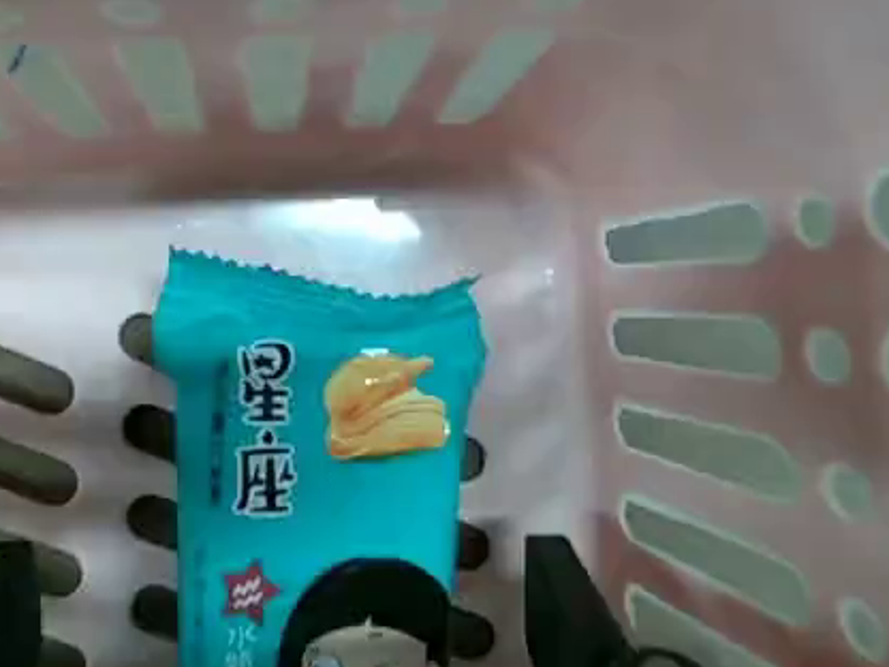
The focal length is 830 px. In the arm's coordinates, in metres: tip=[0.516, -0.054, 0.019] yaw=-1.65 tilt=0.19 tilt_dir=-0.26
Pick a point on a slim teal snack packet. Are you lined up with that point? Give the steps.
Slim teal snack packet: pixel (313, 531)
Where the gripper would land: (288, 543)
Gap right in the picture ≈ 0.004 m
Gap up in the picture ≈ 0.009 m
Picture right, in the arm's axes = (cos(yaw), sin(yaw)) = (cos(-1.65), sin(-1.65)) = (-0.079, -0.997)
Picture up, in the arm's axes = (-sin(yaw), cos(yaw)) = (0.997, -0.079)
Move = gap right · picture right + gap up · picture up = 0.004 · (-0.079, -0.997) + 0.009 · (0.997, -0.079) = (0.009, -0.005) m
Target = tip + move = (0.516, -0.054) + (0.009, -0.005) = (0.525, -0.059) m
Distance to move = √(0.009² + (-0.005)²) = 0.010 m
Lined up (within 0.02 m)? 0.010 < 0.02, so yes
